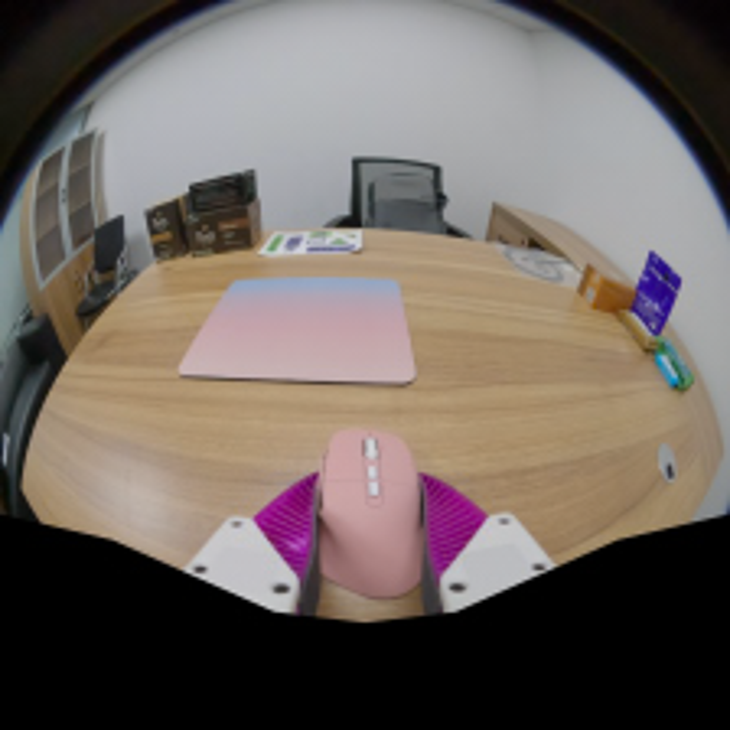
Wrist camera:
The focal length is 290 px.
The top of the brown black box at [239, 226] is nine centimetres above the table.
